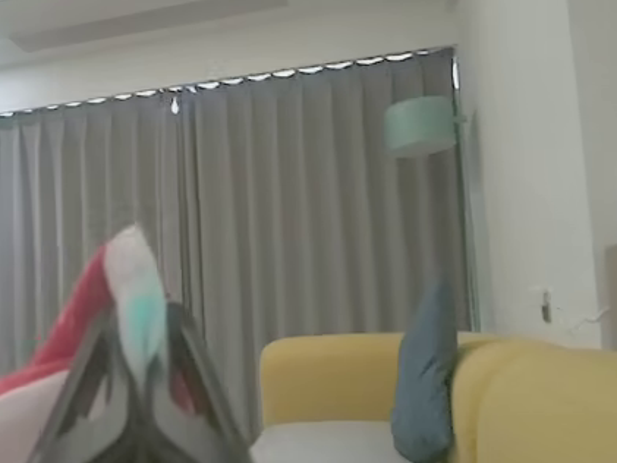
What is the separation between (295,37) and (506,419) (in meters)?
3.104

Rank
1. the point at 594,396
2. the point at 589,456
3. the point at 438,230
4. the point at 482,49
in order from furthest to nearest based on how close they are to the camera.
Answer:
the point at 438,230
the point at 482,49
the point at 594,396
the point at 589,456

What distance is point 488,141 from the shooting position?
126.78 inches

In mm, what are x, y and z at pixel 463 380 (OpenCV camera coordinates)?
(353, 351, 1804)

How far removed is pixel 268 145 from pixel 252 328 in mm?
995

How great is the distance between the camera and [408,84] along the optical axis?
3.987m

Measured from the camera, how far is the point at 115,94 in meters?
4.087

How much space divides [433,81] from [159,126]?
1460 millimetres

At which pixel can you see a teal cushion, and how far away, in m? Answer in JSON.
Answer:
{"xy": [424, 371], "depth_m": 1.899}

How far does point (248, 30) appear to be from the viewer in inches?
160.02

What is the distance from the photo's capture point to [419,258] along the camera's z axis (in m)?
3.856

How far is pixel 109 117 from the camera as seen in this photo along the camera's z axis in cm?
411.1

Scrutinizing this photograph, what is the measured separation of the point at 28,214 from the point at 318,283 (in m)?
1.730

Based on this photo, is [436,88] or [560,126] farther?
[436,88]

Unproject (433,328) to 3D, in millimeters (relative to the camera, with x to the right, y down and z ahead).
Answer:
(308, 252, 1961)

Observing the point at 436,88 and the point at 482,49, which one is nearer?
the point at 482,49

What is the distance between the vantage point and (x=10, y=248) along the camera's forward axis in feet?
13.236

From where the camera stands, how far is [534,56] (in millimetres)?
2341
